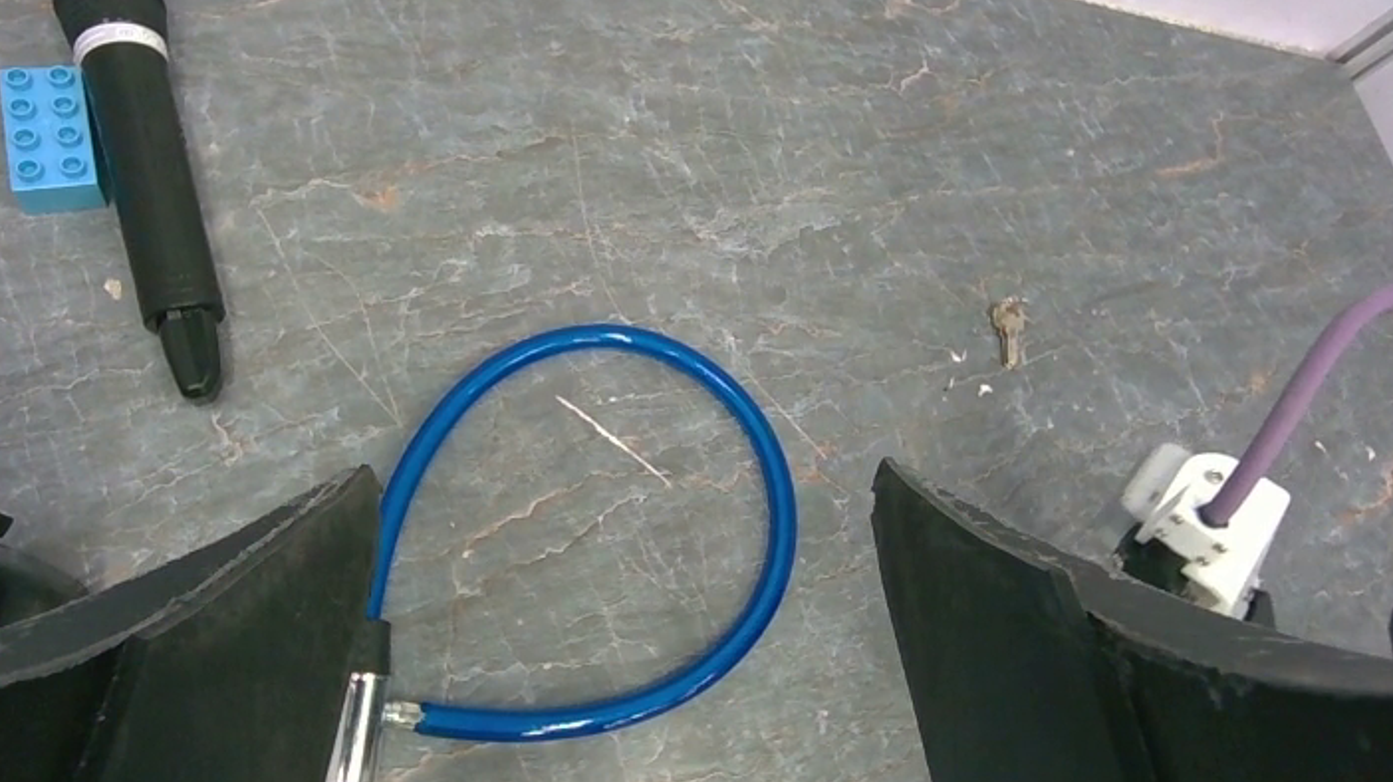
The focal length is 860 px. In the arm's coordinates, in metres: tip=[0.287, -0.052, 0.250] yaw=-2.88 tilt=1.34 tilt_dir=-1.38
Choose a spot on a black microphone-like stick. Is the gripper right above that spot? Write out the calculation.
Black microphone-like stick: pixel (108, 2)
Going straight down, the gripper lands at: (468, 665)
Gap right in the picture: about -0.187 m
Gap up in the picture: about 0.268 m
Picture right, in the arm's axes = (cos(yaw), sin(yaw)) = (cos(-2.88), sin(-2.88)) = (-0.966, -0.259)
Picture up, in the arm's axes = (-sin(yaw), cos(yaw)) = (0.259, -0.966)
Move = gap right * picture right + gap up * picture up = -0.187 * (-0.966, -0.259) + 0.268 * (0.259, -0.966) = (0.250, -0.210) m
Target = tip + move = (0.287, -0.052) + (0.250, -0.210) = (0.537, -0.262) m
Length of the move = sqrt(0.250^2 + (-0.210)^2) = 0.326 m
Lined up (within 0.02 m)? 0.326 >= 0.02, so no
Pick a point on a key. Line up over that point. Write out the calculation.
Key: pixel (1007, 310)
Going straight down, the gripper lands at: (468, 665)
Gap right in the picture: about 0.308 m
Gap up in the picture: about 0.217 m
Picture right, in the arm's axes = (cos(yaw), sin(yaw)) = (cos(-2.88), sin(-2.88)) = (-0.966, -0.259)
Picture up, in the arm's axes = (-sin(yaw), cos(yaw)) = (0.259, -0.966)
Move = gap right * picture right + gap up * picture up = 0.308 * (-0.966, -0.259) + 0.217 * (0.259, -0.966) = (-0.241, -0.289) m
Target = tip + move = (0.287, -0.052) + (-0.241, -0.289) = (0.046, -0.341) m
Length of the move = sqrt((-0.241)^2 + (-0.289)^2) = 0.376 m
Lined up to begin with (within 0.02 m)? 0.376 >= 0.02, so no
